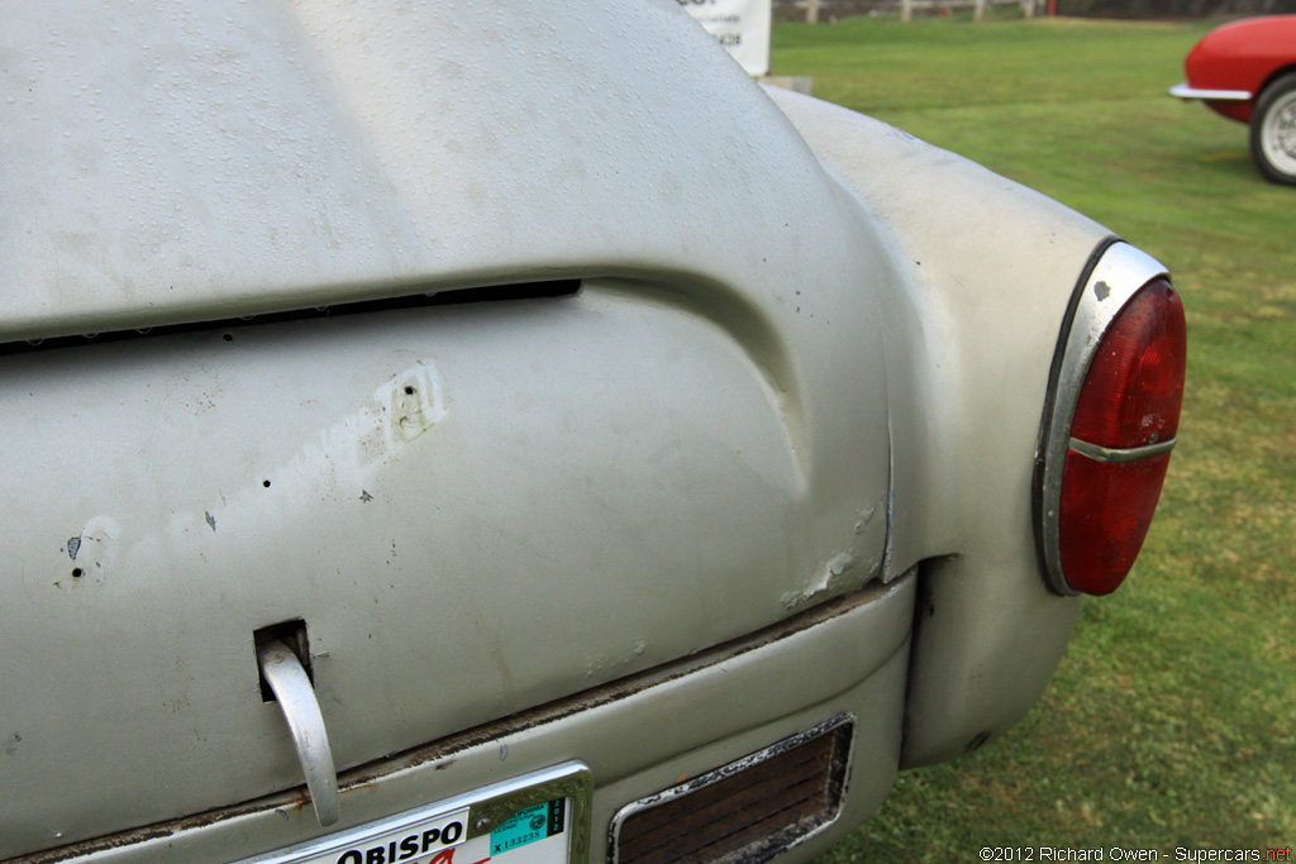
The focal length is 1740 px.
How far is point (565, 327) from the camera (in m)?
0.955
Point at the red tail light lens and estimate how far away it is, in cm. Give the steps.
Pixel: (1123, 439)
Edge pixels: (1086, 592), (1162, 278)
Size in pixels = √((1162 - 1086)² + (592 - 278)²) = 323 px
True size ≈ 20.2 cm
Distance from the camera = focal length × true size / size in pixels = 1740 × 20.2 / 323 = 108.8 cm
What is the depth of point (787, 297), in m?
1.010
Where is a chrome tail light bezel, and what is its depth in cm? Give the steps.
Pixel: (1070, 380)
Edge pixels: (1048, 587), (1116, 239)
Size in pixels = √((1116 - 1048)² + (587 - 239)²) = 355 px
True size ≈ 22.3 cm
Distance from the camera = focal length × true size / size in pixels = 1740 × 22.3 / 355 = 109.3 cm
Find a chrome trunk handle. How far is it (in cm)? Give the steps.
Pixel: (304, 725)
Edge pixels: (274, 640), (334, 821)
Size in pixels = √((334 - 274)² + (821 - 640)²) = 191 px
True size ≈ 9.8 cm
Distance from the camera = focal length × true size / size in pixels = 1740 × 9.8 / 191 = 89.3 cm
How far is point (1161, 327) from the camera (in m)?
1.083
